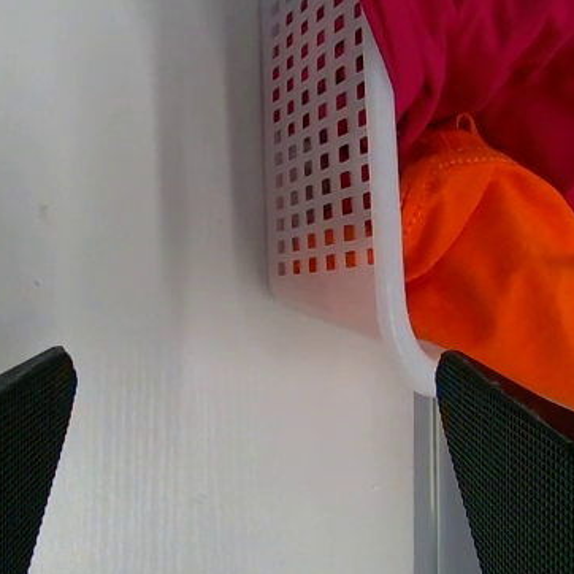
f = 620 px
Is the crimson seen at (531,18) on the left or right of the gripper as seen in the photo?
Answer: Hmm, right.
Moving forward 6.5 cm along where it's aimed, does the hand stay short of the crimson seen at (531,18)?
Answer: yep
